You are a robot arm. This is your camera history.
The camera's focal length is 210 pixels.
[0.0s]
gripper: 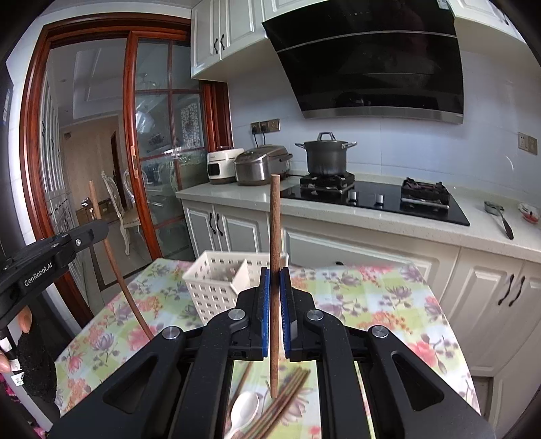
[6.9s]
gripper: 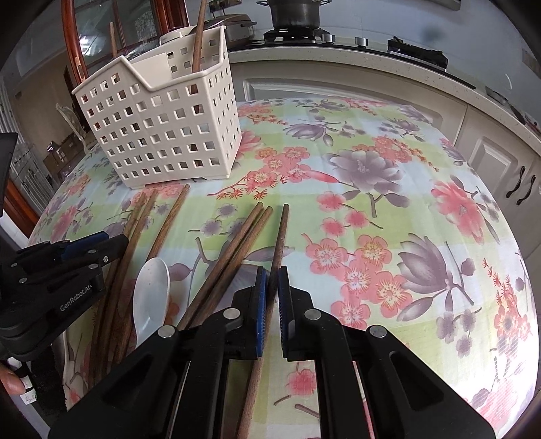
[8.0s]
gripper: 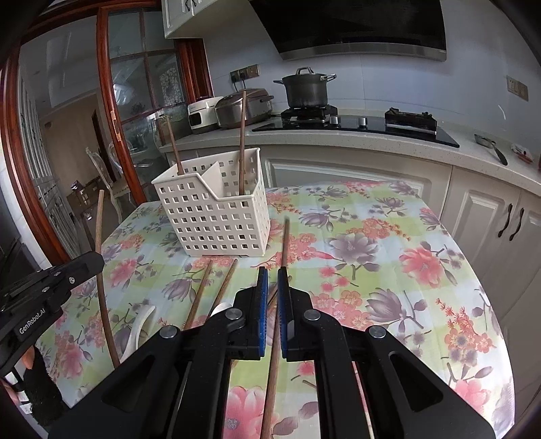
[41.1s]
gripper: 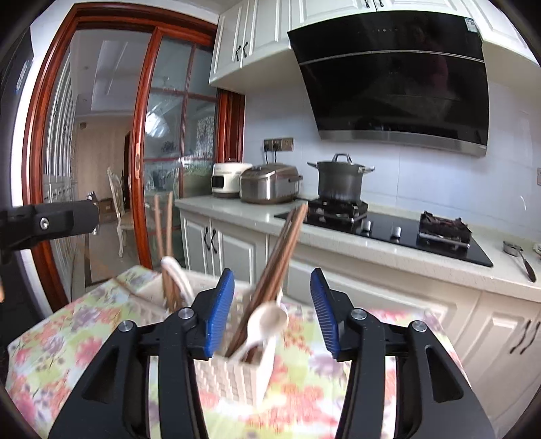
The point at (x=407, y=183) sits 35 inches from the camera.
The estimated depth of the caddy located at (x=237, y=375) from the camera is 6 inches.
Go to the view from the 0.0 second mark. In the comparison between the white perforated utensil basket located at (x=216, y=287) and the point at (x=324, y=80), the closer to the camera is the white perforated utensil basket located at (x=216, y=287).
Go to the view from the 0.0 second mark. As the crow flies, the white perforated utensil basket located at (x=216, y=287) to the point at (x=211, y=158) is 47 inches.
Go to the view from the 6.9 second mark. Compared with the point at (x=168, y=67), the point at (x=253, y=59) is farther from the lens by 13 inches.
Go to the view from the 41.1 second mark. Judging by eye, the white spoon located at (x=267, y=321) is 7 inches from the camera.
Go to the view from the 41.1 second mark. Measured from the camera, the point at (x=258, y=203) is 42 inches away.
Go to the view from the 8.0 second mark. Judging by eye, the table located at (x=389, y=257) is 11 inches from the camera.
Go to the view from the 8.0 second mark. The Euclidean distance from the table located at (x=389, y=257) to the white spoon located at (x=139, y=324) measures 15 inches.
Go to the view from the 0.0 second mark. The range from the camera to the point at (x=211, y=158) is 51 inches.
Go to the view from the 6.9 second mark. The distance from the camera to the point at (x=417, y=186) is 7 inches.
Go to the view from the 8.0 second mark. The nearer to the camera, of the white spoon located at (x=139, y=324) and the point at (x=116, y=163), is the white spoon located at (x=139, y=324).
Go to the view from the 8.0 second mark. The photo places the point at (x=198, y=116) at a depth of 45 inches.
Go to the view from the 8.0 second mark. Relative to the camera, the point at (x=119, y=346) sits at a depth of 8 inches.
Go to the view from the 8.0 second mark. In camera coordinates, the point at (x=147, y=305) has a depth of 10 inches.
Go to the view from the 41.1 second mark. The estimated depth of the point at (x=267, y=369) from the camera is 8 inches.
